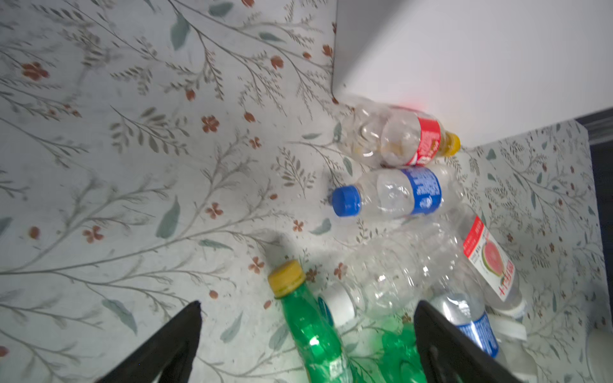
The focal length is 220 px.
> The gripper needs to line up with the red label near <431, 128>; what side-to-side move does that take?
Right 5.5in
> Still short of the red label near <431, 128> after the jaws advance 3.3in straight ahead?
Yes
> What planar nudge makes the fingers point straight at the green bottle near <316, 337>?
Right 0.3in / down 3.0in
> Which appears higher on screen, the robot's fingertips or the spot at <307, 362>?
The robot's fingertips
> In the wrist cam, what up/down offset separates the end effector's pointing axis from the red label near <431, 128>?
Up 1.6in
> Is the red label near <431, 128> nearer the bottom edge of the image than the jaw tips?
No
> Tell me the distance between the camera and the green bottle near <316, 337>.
6.4in
